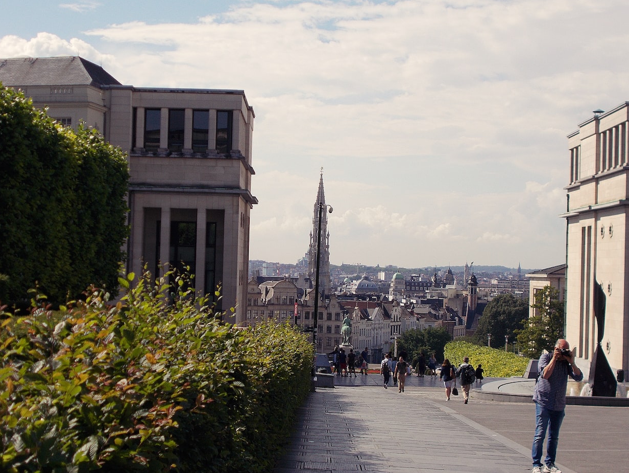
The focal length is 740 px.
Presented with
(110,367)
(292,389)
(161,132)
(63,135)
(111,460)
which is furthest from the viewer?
(161,132)

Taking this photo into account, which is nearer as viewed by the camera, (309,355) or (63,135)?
(309,355)

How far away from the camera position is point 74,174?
2975 cm

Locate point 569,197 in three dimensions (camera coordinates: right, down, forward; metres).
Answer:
(18.29, -2.79, 52.76)

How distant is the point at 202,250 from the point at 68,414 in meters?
43.7

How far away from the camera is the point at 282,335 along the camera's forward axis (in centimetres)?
1528

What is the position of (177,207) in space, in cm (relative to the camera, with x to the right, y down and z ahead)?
(-871, -185, 4702)

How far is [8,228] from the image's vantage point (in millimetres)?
25742

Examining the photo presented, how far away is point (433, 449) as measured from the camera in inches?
482

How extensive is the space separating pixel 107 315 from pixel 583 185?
4836cm

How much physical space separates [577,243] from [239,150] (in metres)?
24.2

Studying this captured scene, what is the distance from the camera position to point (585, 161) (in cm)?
4939

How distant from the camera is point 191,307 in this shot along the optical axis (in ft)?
24.2

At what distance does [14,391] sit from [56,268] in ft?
84.8

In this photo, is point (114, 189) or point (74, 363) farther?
point (114, 189)

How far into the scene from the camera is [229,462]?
5.42m

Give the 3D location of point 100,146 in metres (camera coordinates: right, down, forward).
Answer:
(-9.96, -4.18, 34.41)

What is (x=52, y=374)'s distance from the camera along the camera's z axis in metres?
3.69

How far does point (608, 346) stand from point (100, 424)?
45.9m

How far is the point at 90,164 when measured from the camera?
32360 mm

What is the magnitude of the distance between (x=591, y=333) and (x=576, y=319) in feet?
9.51

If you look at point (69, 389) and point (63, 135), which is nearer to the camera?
point (69, 389)

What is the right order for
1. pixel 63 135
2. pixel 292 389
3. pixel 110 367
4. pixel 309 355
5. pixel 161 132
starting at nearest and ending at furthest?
pixel 110 367 → pixel 292 389 → pixel 309 355 → pixel 63 135 → pixel 161 132
